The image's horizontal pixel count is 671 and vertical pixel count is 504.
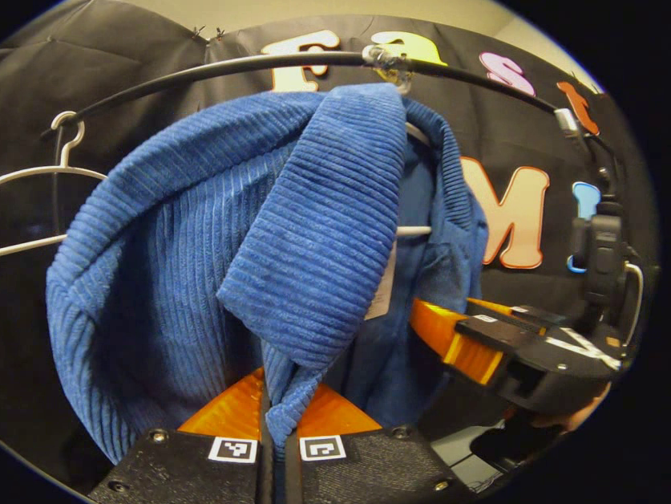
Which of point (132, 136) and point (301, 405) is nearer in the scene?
point (301, 405)

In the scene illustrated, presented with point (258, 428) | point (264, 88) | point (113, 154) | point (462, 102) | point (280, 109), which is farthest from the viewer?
point (264, 88)

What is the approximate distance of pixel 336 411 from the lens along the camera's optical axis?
90mm

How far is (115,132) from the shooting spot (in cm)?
35.7

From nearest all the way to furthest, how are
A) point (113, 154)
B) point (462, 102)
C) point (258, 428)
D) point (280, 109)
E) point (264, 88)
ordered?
point (258, 428)
point (280, 109)
point (113, 154)
point (462, 102)
point (264, 88)

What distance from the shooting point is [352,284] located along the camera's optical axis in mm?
92

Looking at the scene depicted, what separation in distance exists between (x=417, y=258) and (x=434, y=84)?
0.65 metres

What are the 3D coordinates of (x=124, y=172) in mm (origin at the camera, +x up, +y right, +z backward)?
(38, -83, -73)

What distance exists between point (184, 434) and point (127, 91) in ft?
1.01

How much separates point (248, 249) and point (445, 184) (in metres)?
0.18

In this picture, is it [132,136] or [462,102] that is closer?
[132,136]

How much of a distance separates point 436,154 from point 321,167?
157 millimetres

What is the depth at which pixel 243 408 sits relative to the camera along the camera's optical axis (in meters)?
0.08

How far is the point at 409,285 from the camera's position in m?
0.22

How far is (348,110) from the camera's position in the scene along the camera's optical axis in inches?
4.07

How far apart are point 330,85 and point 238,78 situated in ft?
1.08

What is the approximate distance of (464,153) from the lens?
1.799 ft

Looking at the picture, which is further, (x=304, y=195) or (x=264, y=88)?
(x=264, y=88)

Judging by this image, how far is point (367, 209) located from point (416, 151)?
0.15m

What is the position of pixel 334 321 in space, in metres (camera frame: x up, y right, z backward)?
(-0.028, 0.000, -0.090)

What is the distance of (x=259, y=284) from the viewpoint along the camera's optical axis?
0.280 feet

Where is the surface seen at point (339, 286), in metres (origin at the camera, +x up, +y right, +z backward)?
(-0.014, 0.002, -0.091)

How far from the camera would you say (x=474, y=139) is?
53.6 centimetres
